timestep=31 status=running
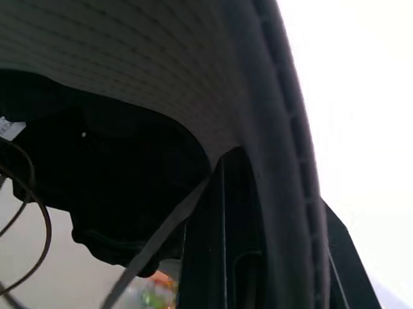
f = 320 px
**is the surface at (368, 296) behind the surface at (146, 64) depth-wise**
no

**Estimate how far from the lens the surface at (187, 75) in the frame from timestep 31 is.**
Roughly 9.2 cm.

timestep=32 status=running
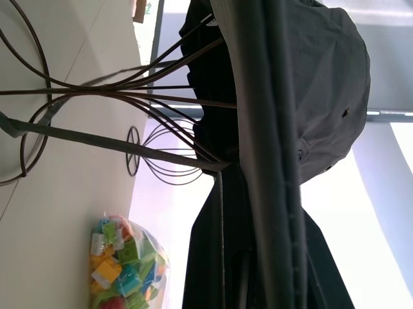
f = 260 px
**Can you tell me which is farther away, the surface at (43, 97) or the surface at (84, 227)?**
It would be the surface at (84, 227).

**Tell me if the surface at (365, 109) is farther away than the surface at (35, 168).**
no

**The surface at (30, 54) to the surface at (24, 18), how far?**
It's about 3.4 cm.

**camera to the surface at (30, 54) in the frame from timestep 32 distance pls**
About 26.5 cm from the camera.

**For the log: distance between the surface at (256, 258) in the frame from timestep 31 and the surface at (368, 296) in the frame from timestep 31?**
Somewhere around 2.2 cm.

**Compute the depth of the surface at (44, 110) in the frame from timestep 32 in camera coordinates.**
29.1 cm or so.

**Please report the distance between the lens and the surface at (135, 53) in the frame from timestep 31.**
Roughly 9.4 cm from the viewpoint.

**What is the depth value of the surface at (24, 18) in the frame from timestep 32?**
Around 25.0 cm.

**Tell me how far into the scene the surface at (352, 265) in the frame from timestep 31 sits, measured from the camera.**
Somewhere near 6.6 cm.

